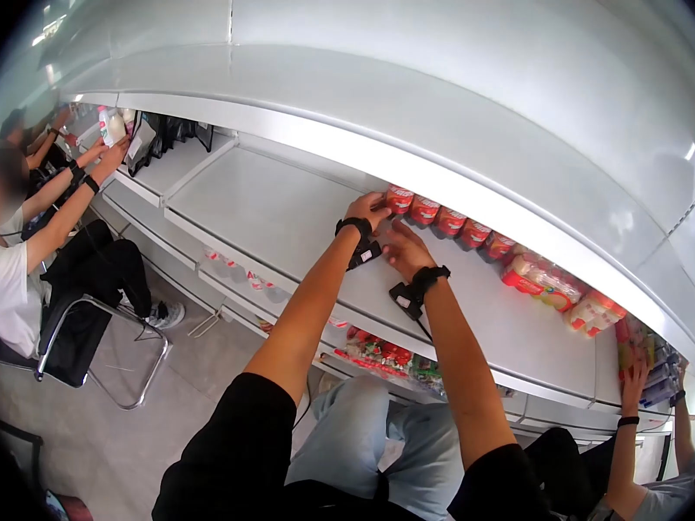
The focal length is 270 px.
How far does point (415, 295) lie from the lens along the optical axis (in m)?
0.454

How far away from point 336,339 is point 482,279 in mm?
424

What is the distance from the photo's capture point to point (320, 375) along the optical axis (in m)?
1.068

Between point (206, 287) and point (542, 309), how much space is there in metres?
1.211

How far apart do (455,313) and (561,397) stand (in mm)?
383

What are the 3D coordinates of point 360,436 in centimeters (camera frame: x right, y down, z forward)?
(2.2, 38.3, 48.6)

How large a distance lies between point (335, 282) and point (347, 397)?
1.046ft

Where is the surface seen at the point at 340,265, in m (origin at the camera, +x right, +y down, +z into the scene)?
(-0.011, 0.008, 0.419)

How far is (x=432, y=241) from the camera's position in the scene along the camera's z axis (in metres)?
0.600

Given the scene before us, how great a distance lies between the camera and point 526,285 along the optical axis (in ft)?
1.673

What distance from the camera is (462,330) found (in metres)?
0.357

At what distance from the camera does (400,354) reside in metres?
0.613

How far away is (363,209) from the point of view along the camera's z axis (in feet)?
1.736

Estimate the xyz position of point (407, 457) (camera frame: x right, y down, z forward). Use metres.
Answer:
(0.142, 0.507, 0.535)

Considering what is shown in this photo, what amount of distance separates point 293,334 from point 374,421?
1.184 feet

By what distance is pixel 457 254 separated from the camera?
589 mm

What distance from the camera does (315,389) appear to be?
1.053m
